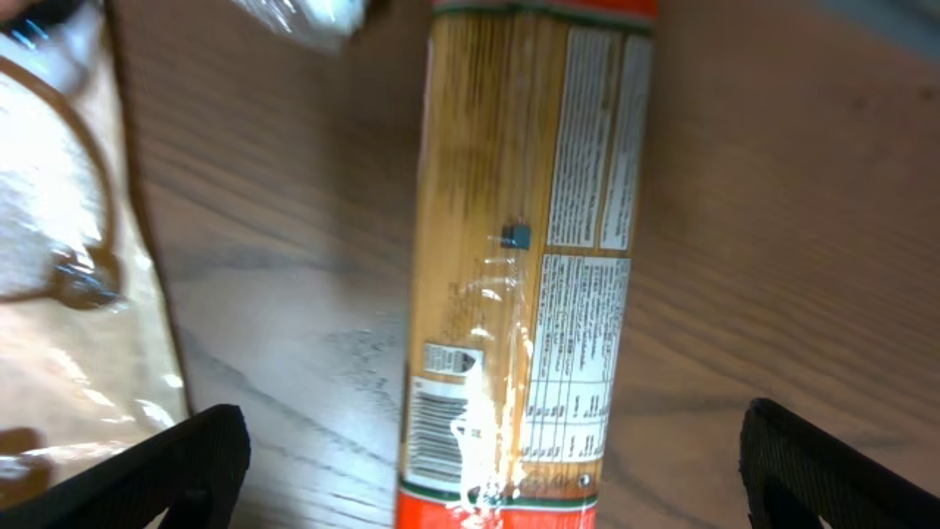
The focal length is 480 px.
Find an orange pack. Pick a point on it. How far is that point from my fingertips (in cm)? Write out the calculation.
Where the fingertips would meet: at (469, 434), depth ≈ 9.5 cm
Orange pack: at (536, 96), depth ≈ 16.1 cm
Ahead = object depth - fingertip depth = 16.1 - 9.5 = 6.6 cm
Right of the fingertips ≈ 2.2 cm
Down from the fingertips ≈ -9.1 cm
Straight-line distance = √(ahead² + right² + down²) = √(6.6² + 2.2² + (-9.1)²) = 11.5 cm
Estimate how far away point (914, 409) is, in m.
0.252
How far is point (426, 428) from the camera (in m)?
0.181
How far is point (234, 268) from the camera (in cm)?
18.6
